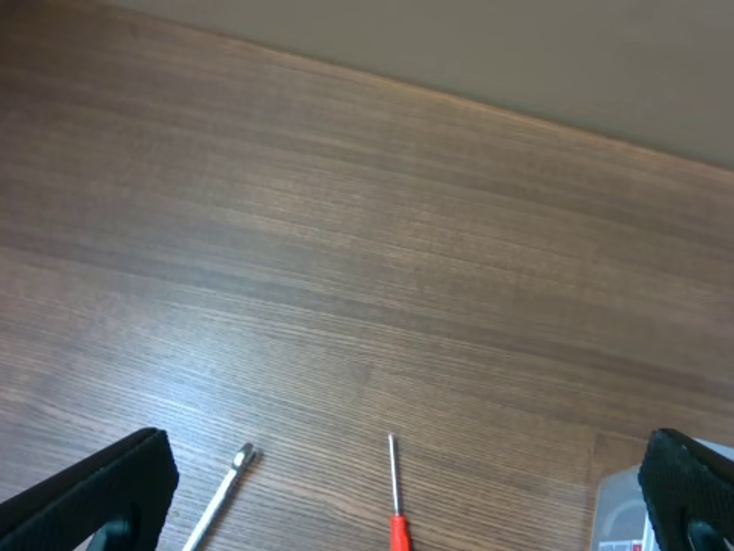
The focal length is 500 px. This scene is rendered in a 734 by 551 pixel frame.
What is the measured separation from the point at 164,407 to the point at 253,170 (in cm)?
20.5

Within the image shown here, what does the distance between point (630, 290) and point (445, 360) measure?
6.57 inches

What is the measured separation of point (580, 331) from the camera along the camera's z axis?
369 mm

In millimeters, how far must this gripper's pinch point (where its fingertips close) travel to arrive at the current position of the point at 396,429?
253

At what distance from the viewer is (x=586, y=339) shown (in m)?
0.367

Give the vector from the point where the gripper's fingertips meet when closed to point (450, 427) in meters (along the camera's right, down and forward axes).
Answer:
(0.050, 0.071, 0.243)

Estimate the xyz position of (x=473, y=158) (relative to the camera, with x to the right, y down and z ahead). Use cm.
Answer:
(9.7, -10.7, 44.6)

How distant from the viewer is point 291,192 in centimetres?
42.8

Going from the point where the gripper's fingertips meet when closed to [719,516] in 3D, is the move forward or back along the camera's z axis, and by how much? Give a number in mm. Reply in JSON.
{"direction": "back", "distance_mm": 26}

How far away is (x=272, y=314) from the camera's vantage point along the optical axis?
1.234 ft

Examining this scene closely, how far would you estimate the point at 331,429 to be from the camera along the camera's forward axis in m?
0.338

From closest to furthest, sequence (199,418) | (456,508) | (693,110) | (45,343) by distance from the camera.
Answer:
(456,508)
(199,418)
(45,343)
(693,110)

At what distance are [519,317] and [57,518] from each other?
0.344 meters

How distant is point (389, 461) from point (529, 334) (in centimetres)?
14.0

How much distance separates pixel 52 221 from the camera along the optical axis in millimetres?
413

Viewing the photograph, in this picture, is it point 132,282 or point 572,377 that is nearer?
point 572,377

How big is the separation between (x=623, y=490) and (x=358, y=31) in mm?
436

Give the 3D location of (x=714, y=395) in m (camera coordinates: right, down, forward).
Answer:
(0.260, 0.090, 0.346)

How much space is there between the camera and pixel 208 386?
352 millimetres

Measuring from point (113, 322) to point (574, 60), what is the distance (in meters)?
0.424

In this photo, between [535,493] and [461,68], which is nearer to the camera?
[535,493]

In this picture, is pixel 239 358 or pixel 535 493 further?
pixel 239 358

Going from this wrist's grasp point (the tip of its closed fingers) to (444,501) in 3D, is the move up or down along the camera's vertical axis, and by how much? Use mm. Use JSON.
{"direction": "down", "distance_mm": 112}

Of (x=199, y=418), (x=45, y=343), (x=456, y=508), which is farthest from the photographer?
(x=45, y=343)

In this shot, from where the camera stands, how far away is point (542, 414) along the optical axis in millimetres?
341

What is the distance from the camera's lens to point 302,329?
1.215ft

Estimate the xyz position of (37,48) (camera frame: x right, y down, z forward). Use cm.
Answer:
(-31.3, -21.7, 50.2)
